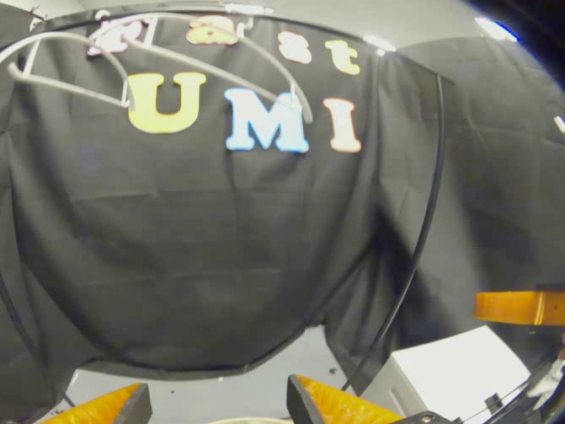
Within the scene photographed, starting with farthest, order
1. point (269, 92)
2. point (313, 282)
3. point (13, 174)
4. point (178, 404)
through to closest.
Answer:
point (313, 282) → point (269, 92) → point (178, 404) → point (13, 174)

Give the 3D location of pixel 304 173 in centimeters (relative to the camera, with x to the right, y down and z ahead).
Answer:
(9.9, -18.9, 114.5)

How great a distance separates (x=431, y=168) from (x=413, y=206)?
215 millimetres

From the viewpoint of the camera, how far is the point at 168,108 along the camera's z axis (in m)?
0.915

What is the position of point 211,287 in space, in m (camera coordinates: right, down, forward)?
(-0.276, 0.343, 0.999)

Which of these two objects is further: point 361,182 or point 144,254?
point 361,182

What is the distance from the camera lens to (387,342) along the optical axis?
41.80 inches

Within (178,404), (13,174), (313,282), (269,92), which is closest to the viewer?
(13,174)

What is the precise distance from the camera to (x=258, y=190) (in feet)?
3.475

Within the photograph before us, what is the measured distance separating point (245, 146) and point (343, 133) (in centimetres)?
48.5

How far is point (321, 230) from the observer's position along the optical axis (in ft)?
3.936

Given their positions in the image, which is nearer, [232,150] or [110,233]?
[110,233]

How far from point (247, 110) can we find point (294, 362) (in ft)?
4.322

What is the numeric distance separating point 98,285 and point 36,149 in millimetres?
672

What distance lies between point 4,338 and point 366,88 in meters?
2.019

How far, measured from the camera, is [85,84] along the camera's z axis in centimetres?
74.9

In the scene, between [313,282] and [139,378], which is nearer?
[139,378]

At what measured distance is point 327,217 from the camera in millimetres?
1208

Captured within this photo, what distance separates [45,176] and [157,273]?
2.053 feet

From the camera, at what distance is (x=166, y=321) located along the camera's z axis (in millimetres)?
928

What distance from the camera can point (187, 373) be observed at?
921 mm

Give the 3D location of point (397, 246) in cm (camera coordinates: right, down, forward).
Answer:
(55.8, 15.9, 118.6)

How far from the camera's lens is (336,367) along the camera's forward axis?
1133 millimetres
